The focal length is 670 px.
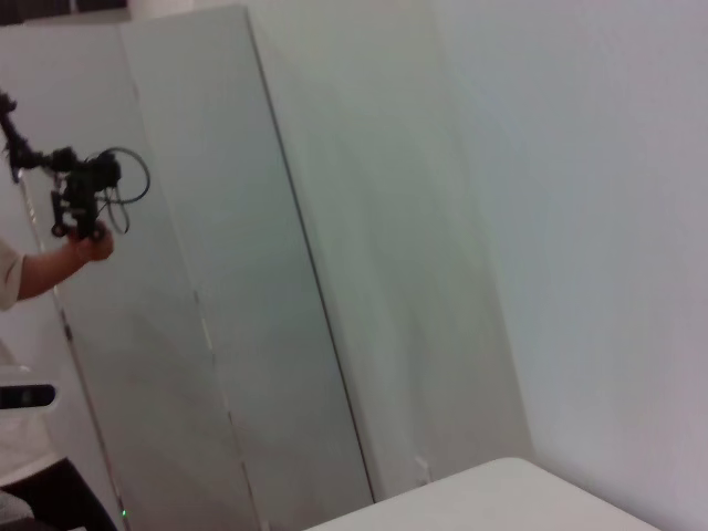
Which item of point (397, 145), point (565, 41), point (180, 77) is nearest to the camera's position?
point (565, 41)

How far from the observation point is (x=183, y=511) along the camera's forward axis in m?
1.824

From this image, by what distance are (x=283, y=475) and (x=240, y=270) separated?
1.911ft

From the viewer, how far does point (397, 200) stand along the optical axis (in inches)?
49.19

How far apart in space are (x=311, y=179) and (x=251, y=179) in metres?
0.210

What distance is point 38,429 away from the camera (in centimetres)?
138.6

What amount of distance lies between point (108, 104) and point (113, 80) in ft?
0.196

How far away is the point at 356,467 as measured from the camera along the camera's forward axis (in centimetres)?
189.5

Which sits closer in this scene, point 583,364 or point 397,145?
point 583,364

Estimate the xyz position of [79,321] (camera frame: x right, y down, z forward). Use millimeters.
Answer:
(-728, 139, 1743)

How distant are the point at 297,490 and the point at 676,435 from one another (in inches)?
56.97

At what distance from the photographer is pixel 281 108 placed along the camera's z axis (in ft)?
5.612

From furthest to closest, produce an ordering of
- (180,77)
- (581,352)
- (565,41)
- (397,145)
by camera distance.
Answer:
(180,77) → (397,145) → (581,352) → (565,41)

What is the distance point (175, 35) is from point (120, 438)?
104.4cm

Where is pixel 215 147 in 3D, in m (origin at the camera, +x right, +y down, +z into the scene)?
(-0.379, -0.311, 1.744)

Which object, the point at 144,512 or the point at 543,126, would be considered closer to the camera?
the point at 543,126

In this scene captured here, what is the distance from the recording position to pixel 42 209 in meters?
1.613

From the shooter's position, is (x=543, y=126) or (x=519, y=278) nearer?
(x=543, y=126)

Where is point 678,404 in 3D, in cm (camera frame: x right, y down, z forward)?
(26.9, 11.6, 57.3)

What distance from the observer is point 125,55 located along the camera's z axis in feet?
5.429

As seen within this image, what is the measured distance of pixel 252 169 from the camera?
177.8 cm

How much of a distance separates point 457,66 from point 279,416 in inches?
51.94

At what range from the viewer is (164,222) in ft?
5.734
